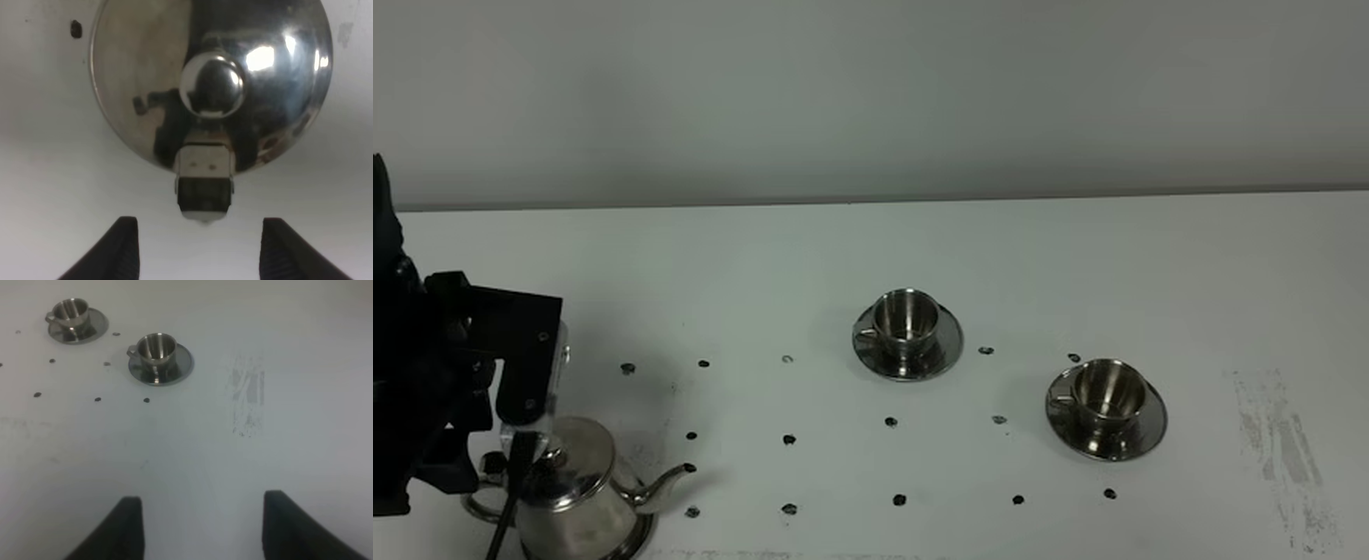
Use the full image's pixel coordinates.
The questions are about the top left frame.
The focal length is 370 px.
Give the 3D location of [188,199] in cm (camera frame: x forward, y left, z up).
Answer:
(13.0, -0.1, -2.1)

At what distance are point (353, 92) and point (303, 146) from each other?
0.033 m

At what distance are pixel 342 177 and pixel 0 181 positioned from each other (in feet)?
0.581

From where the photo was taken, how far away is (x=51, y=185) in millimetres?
198

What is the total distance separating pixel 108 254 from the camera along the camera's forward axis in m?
0.092

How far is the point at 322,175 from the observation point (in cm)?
18.1

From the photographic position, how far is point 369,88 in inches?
6.45

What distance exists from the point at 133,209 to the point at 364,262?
12.7 centimetres

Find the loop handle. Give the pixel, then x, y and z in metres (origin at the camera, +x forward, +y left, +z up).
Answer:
(205, 182), at (0.127, -0.006, -0.015)

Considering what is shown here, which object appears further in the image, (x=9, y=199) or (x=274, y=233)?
(x=9, y=199)

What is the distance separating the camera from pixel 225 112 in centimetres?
10.6

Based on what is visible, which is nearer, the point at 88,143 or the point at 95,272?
the point at 95,272

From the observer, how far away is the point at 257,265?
0.671ft

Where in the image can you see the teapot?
[145, 85]

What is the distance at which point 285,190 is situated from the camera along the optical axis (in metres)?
0.186

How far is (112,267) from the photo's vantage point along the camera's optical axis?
0.088 m

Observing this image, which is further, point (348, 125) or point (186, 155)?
point (348, 125)

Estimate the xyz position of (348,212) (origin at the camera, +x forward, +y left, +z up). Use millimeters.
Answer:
(187, -82, -37)

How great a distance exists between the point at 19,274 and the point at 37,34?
0.468 ft
